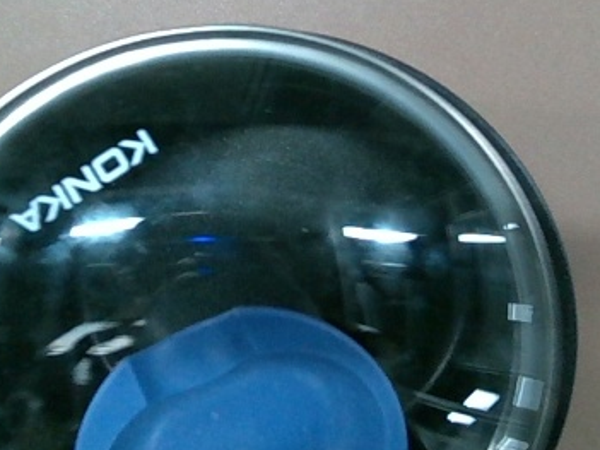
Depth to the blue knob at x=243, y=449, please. 118 millimeters.
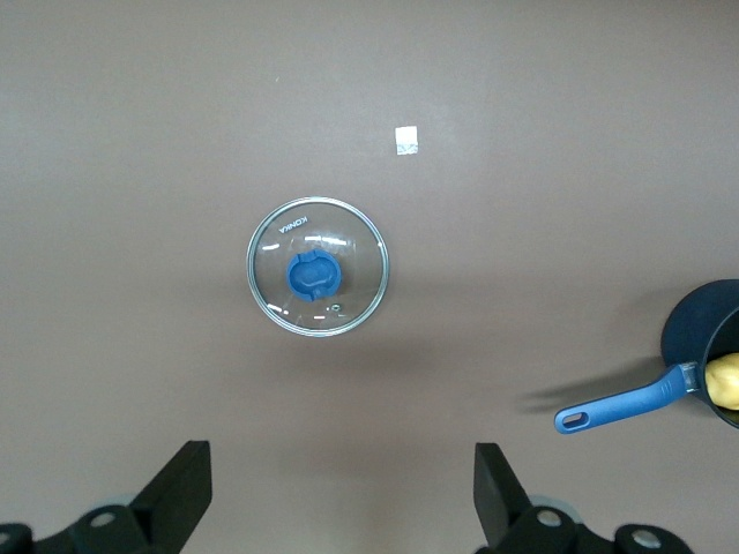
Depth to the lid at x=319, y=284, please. 498 millimeters.
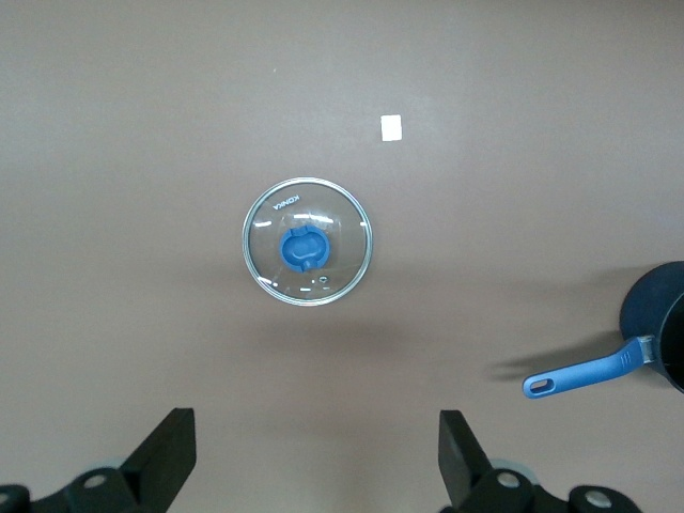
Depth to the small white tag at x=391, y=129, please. 528 millimeters.
